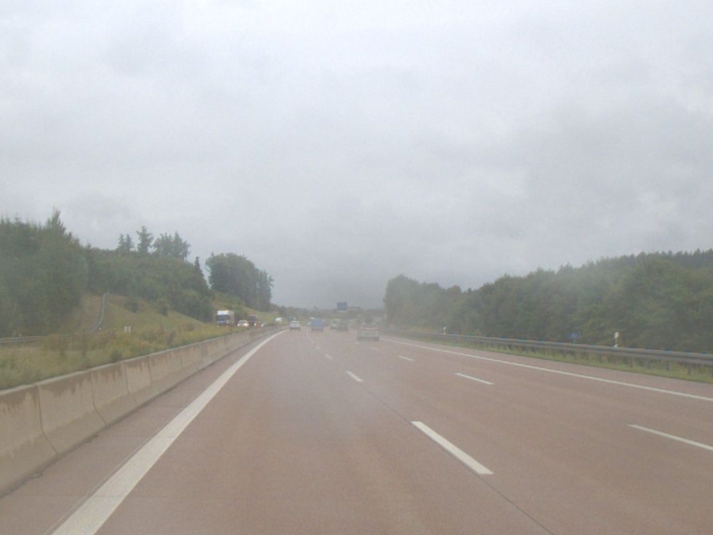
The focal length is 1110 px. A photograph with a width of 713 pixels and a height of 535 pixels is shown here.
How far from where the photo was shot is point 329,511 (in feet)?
29.8

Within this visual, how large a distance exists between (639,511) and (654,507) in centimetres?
28

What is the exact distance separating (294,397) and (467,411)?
431 cm

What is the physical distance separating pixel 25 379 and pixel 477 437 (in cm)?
644

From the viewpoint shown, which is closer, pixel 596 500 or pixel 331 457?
pixel 596 500

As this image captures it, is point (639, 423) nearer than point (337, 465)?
No

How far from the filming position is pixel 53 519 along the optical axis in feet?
27.3

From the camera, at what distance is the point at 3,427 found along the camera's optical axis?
33.1ft

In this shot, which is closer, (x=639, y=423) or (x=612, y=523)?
(x=612, y=523)

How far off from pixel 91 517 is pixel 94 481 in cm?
172

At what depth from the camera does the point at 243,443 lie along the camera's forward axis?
13.9 m

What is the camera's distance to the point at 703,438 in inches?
619

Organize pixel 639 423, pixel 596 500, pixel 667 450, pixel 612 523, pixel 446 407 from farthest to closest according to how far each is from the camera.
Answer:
pixel 446 407
pixel 639 423
pixel 667 450
pixel 596 500
pixel 612 523

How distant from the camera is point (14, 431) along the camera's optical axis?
10.5 metres

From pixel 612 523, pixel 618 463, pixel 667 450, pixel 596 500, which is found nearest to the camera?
pixel 612 523

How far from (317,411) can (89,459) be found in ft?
23.9

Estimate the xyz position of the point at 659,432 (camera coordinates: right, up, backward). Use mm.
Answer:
(4422, -2307, -16349)

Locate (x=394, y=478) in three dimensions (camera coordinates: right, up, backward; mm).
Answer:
(375, -1997, -10942)

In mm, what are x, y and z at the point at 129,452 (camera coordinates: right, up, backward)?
(-2606, -2024, -12567)

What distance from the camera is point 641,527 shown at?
28.4ft

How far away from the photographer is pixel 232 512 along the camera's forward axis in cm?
877

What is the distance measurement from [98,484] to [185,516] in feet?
6.09

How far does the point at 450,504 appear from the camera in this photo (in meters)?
9.55
